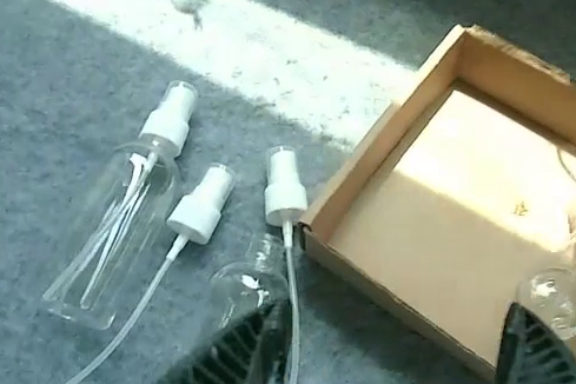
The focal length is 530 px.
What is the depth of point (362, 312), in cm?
27.1
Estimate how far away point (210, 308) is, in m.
0.270
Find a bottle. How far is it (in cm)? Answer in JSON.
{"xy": [125, 207], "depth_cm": 29.1}
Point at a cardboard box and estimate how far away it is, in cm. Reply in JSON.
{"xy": [444, 209], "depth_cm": 29.3}
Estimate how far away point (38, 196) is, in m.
0.293
